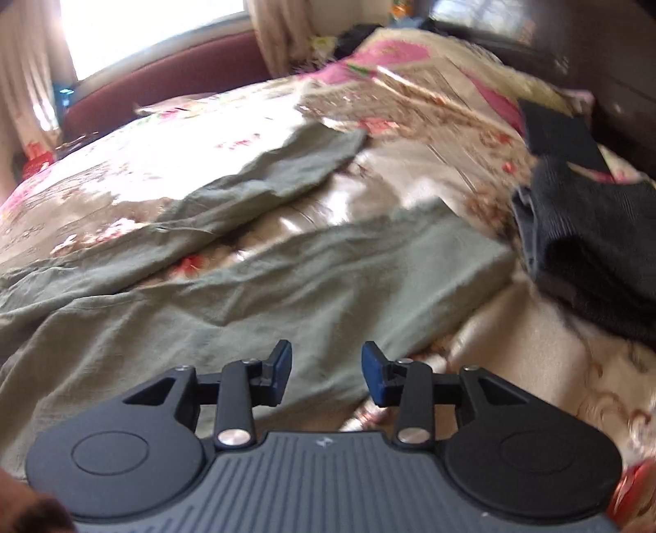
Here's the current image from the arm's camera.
### which of the surface at column 246, row 106 and the surface at column 270, row 261 does the camera see from farther away
the surface at column 246, row 106

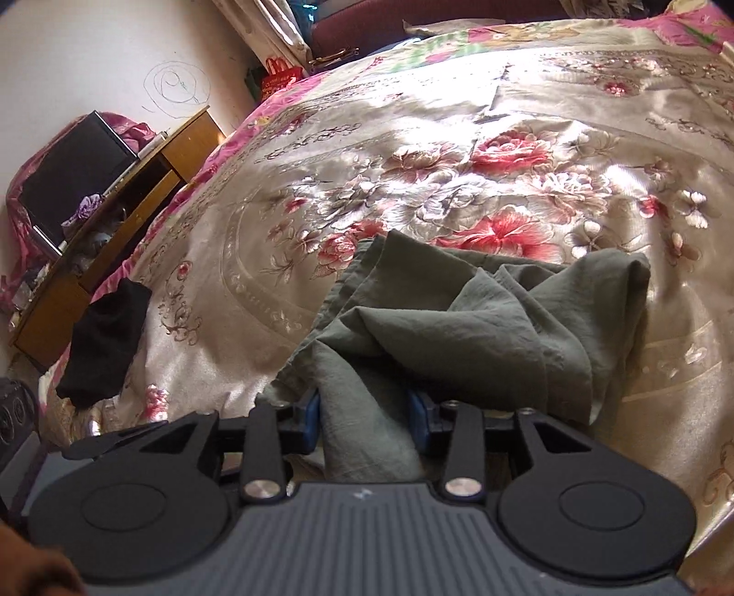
### which of the surface at column 441, row 422 and the surface at column 361, row 355 does the camera see from farther away
the surface at column 361, row 355

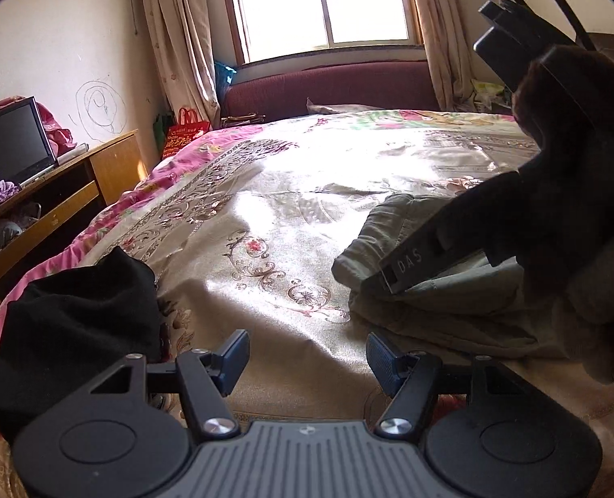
### which of the surface at column 159, row 466 and the surface at column 157, row 51 does the camera see from farther away
the surface at column 157, row 51

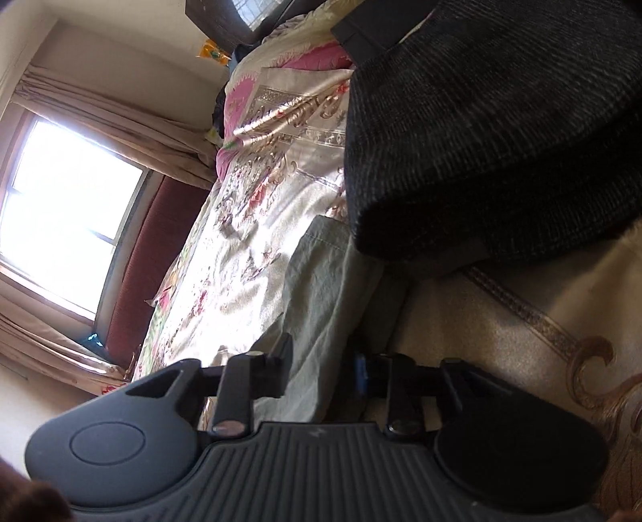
### which of the surface at column 220, row 159 and the surface at column 360, row 334 does the camera see from farther away
the surface at column 220, row 159

